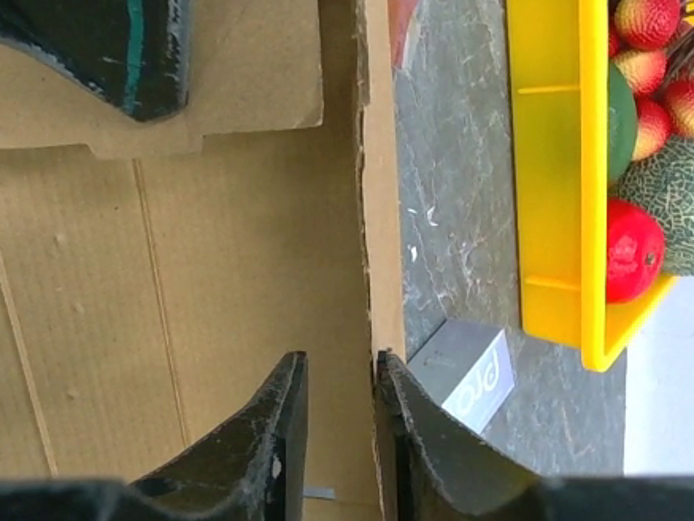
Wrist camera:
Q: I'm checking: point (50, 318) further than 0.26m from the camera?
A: no
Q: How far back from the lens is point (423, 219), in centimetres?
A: The depth is 34.0cm.
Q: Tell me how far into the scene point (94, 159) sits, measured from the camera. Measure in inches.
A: 7.8in or so.
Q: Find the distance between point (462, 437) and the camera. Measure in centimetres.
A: Looks like 9.3cm.
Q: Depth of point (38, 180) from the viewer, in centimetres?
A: Approximately 18.6cm.
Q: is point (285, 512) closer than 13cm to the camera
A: yes
